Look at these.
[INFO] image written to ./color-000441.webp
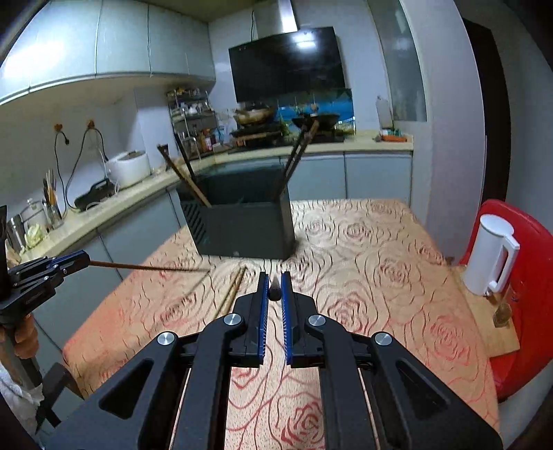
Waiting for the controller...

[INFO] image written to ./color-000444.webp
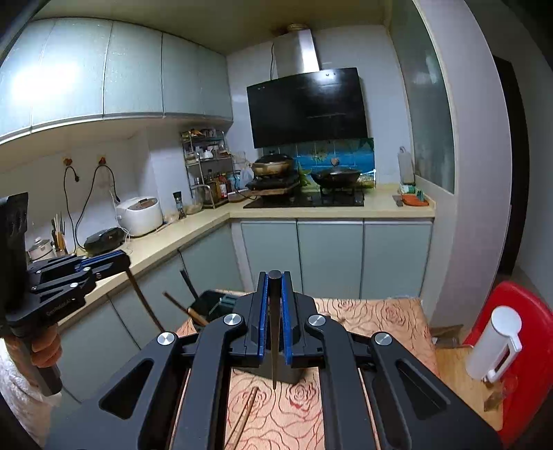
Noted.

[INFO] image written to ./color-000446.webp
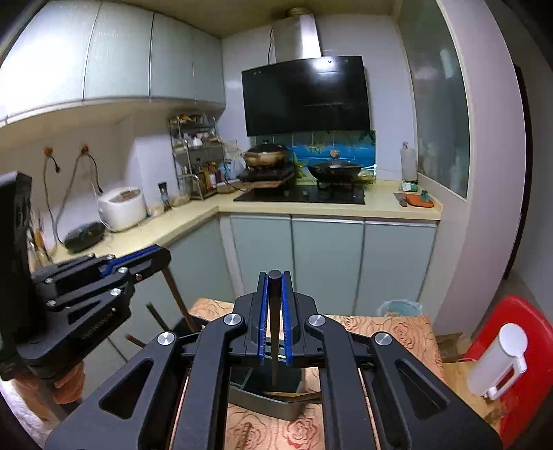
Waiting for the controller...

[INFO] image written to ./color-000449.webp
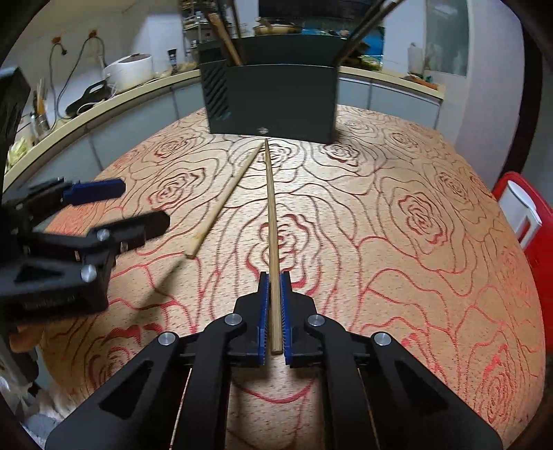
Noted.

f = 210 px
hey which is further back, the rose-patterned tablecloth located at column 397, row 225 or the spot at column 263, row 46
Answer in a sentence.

The spot at column 263, row 46, it's more distant.

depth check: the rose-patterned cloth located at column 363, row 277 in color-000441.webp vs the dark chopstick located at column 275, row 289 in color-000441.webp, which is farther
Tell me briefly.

The rose-patterned cloth.

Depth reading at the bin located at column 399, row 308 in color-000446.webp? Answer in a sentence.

It's about 38.3 in away.

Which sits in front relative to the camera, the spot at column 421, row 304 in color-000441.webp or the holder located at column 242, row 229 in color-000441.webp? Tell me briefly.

The spot at column 421, row 304 in color-000441.webp, it seems.

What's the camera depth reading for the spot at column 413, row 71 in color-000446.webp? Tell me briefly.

33.8 in, roughly.

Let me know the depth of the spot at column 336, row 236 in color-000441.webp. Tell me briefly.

Estimated at 17.1 in.

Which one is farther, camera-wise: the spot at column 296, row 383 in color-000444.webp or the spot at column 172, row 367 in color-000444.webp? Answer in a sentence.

The spot at column 296, row 383 in color-000444.webp is the farther one.

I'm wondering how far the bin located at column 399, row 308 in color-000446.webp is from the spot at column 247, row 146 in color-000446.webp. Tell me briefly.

About 60.5 in.

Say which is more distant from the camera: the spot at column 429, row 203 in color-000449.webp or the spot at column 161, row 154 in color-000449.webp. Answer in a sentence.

It's the spot at column 161, row 154 in color-000449.webp.

